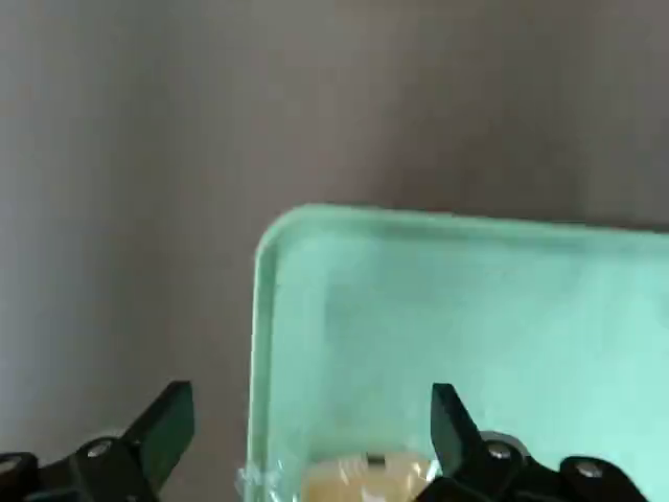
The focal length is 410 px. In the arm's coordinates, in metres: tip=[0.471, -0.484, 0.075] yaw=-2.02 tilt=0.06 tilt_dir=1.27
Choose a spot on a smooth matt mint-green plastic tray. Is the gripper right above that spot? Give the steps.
Smooth matt mint-green plastic tray: at (539, 318)
Where the gripper would land: (331, 328)
Error right in the picture: about 0.115 m
Error up in the picture: about 0.008 m
Picture right, in the arm's axes = (cos(yaw), sin(yaw)) = (cos(-2.02), sin(-2.02)) = (-0.434, -0.901)
Picture up, in the arm's axes = (-sin(yaw), cos(yaw)) = (0.901, -0.434)
Move = error right * picture right + error up * picture up = 0.115 * (-0.434, -0.901) + 0.008 * (0.901, -0.434) = (-0.043, -0.107) m
Goal = tip + move = (0.471, -0.484) + (-0.043, -0.107) = (0.428, -0.591) m
Distance to move = sqrt((-0.043)^2 + (-0.107)^2) = 0.115 m
Lined up (within 0.02 m)? 0.115 >= 0.02, so no
